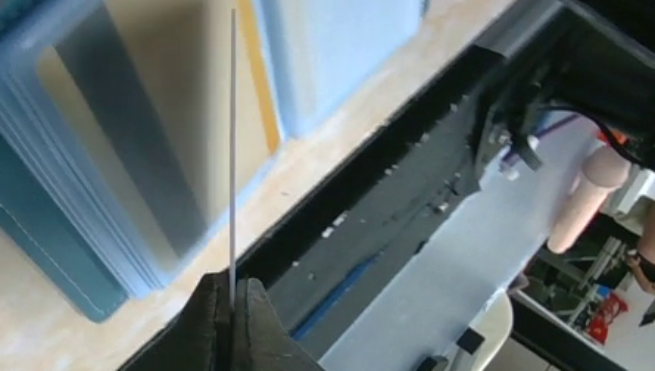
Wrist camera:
What distance separates the spot at pixel x=355, y=8 from the camera? Roughly is fine. around 8 inches
Report the depth value at the spot at pixel x=105, y=195. Roughly is fine. around 6 inches
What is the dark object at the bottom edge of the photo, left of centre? It is the black tip of the gripper.
Say which is nearer to the lens: the spot at pixel x=192, y=83 or the spot at pixel x=289, y=221. the spot at pixel x=192, y=83
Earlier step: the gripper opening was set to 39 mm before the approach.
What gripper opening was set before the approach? 39 mm
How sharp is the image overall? Soft and somewhat blurry
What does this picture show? A close, tilted view from a gripper over a pale surface with a teal item and light-blue-edged items on it, beside a worn black edge and a cluttered area.
